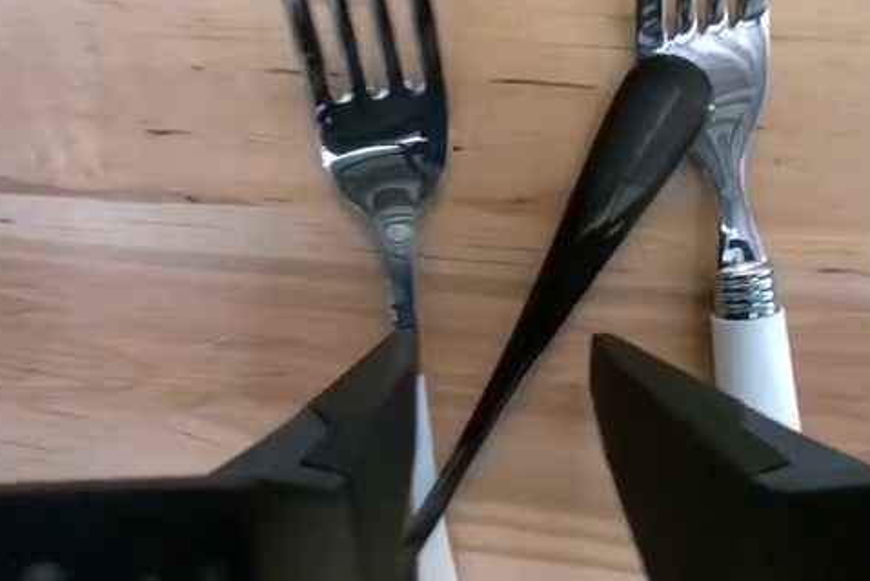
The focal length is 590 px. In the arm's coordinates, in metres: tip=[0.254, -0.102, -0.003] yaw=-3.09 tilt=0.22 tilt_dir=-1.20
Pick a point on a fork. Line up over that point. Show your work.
Fork: at (718, 37)
Where the gripper would land: (520, 344)
Gap right in the picture: about 0.034 m
Gap up in the picture: about 0.057 m
Picture right, in the arm's axes = (cos(yaw), sin(yaw)) = (cos(-3.09), sin(-3.09)) = (-0.999, -0.052)
Picture up, in the arm's axes = (-sin(yaw), cos(yaw)) = (0.052, -0.999)
Move = gap right * picture right + gap up * picture up = 0.034 * (-0.999, -0.052) + 0.057 * (0.052, -0.999) = (-0.031, -0.059) m
Target = tip + move = (0.254, -0.102) + (-0.031, -0.059) = (0.223, -0.161) m
Distance to move = sqrt((-0.031)^2 + (-0.059)^2) = 0.067 m
Lined up before moving (within 0.02 m)? 0.067 >= 0.02, so no
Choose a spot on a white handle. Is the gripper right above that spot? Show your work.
White handle: at (750, 341)
Where the gripper would land: (520, 344)
Gap right in the picture: about 0.041 m
Gap up in the picture: about 0.004 m
Picture right, in the arm's axes = (cos(yaw), sin(yaw)) = (cos(-3.09), sin(-3.09)) = (-0.999, -0.052)
Picture up, in the arm's axes = (-sin(yaw), cos(yaw)) = (0.052, -0.999)
Move = gap right * picture right + gap up * picture up = 0.041 * (-0.999, -0.052) + 0.004 * (0.052, -0.999) = (-0.041, -0.006) m
Target = tip + move = (0.254, -0.102) + (-0.041, -0.006) = (0.213, -0.108) m
Distance to move = sqrt((-0.041)^2 + (-0.006)^2) = 0.041 m
Lined up (within 0.02 m)? 0.041 >= 0.02, so no
